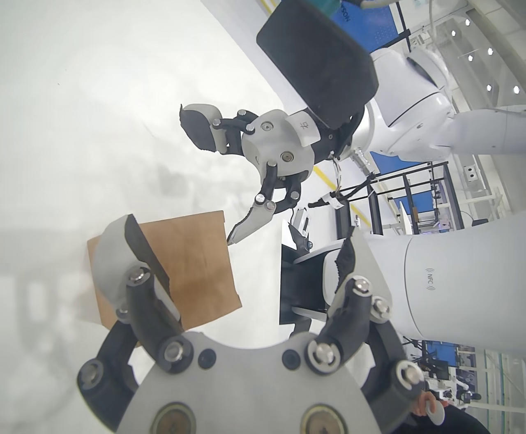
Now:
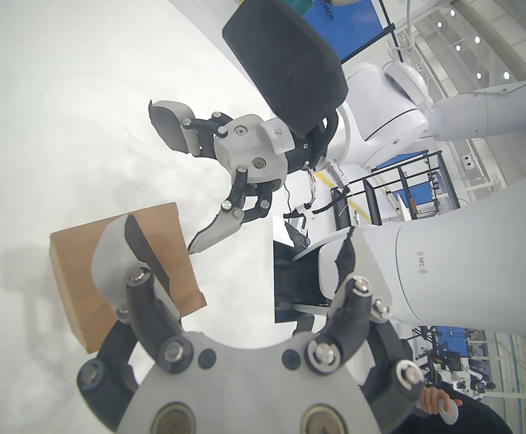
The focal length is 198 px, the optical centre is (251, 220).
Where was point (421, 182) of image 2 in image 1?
[423, 190]
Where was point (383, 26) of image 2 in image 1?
[398, 31]
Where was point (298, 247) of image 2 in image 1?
[301, 250]
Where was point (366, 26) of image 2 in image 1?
[382, 30]
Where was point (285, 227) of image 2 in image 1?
[289, 230]
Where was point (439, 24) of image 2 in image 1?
[453, 33]
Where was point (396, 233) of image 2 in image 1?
[405, 247]
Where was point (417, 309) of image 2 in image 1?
[420, 323]
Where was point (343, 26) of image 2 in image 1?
[359, 28]
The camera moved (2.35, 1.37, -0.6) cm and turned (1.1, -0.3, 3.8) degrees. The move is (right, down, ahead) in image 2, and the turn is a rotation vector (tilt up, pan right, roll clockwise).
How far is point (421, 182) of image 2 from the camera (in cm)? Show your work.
Match in image 1: (423, 190)
Lens distortion: too large to triangulate
Depth by eye ≈ 375.0 cm
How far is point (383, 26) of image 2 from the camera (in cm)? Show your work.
Match in image 1: (398, 31)
Lens distortion: too large to triangulate
Depth by eye ≈ 209.6 cm
